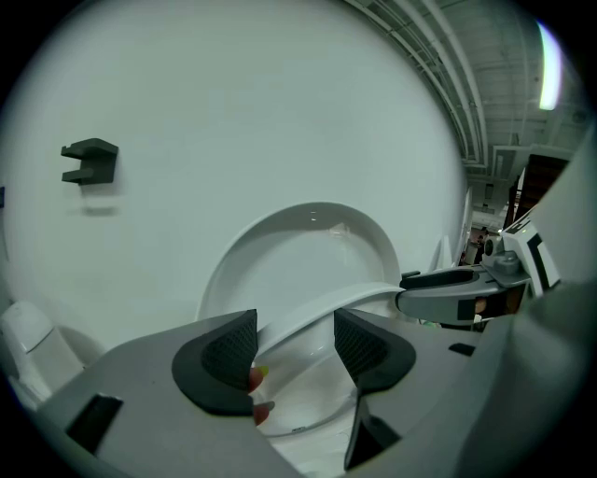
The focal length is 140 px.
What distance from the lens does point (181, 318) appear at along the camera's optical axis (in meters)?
0.242

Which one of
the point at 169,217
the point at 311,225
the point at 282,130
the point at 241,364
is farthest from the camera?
the point at 282,130

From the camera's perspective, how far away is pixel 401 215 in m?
0.359

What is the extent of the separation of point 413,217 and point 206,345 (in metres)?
0.547

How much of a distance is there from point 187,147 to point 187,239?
222mm

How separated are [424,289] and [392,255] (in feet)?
0.445

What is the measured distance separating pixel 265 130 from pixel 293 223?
0.926 feet

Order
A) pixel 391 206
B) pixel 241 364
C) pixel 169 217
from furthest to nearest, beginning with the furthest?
pixel 391 206 > pixel 169 217 > pixel 241 364

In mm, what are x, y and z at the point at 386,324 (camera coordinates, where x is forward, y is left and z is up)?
(57, -44, -41)

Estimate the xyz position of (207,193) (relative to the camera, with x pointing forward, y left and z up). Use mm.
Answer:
(257, 186, 99)

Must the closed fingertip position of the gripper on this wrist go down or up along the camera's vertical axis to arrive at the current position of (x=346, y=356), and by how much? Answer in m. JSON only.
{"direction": "down", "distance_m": 0.019}

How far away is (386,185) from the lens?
0.353 m

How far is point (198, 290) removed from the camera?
25.4 centimetres

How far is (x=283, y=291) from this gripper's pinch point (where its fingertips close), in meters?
0.084

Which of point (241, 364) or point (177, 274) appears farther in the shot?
point (177, 274)

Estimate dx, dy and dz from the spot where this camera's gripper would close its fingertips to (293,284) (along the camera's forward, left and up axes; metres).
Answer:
(0.083, 0.013, -0.008)

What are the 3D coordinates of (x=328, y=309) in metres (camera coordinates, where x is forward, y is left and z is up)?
(0.096, -0.023, -0.050)

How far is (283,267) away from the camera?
0.610ft

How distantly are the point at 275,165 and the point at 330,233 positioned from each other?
202 millimetres

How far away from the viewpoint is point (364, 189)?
32.8 centimetres

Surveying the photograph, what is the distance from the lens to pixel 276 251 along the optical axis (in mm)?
181

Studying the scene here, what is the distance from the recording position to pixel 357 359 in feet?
0.197

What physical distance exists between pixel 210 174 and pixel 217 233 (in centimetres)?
13.2

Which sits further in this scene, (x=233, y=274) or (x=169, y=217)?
(x=169, y=217)

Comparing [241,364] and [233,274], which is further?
[233,274]

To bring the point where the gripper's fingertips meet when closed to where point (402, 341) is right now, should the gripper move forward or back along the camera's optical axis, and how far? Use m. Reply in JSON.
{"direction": "back", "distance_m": 0.068}

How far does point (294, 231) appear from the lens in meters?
0.187
